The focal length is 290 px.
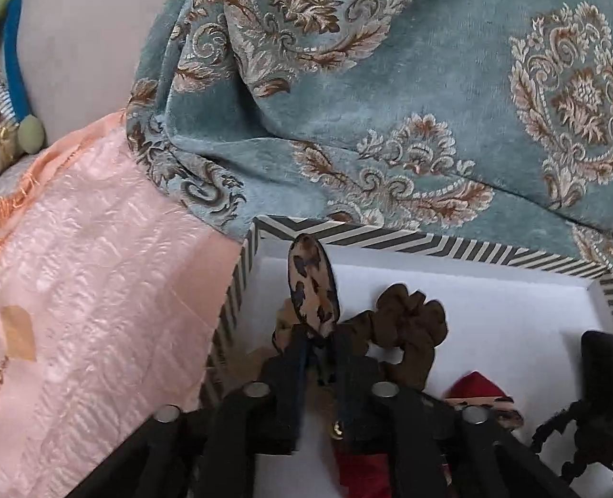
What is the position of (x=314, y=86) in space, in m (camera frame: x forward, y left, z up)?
(0.236, -0.005, 0.146)

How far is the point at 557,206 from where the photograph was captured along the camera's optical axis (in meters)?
0.229

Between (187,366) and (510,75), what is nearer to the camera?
(187,366)

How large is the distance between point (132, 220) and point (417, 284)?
0.228 m

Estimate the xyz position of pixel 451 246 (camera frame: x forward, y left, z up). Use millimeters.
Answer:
(175, -94, 2)

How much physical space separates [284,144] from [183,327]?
17.6 centimetres

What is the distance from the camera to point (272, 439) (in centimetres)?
6.2

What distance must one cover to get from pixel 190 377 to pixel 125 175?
21.9 cm

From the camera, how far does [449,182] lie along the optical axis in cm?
22.9

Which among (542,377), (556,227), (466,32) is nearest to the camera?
(542,377)

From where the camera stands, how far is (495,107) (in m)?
0.207

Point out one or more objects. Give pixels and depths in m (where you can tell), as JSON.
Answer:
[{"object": "blue patterned pillow", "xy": [417, 80], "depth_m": 0.218}, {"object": "red bow", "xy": [369, 480], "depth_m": 0.096}, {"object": "brown scrunchie", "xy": [410, 318], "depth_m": 0.148}, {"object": "pink bedspread", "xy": [83, 294], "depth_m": 0.165}, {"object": "black cushion", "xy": [608, 367]}, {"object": "leopard-print hair clip", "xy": [313, 285], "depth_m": 0.118}]

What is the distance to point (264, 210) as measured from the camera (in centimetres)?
21.6

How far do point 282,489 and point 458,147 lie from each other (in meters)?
0.283

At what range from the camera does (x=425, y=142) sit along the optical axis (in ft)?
0.767

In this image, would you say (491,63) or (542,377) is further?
(491,63)

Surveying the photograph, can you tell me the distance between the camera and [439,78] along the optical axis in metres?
0.212

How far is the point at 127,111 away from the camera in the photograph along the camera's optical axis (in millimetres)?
227
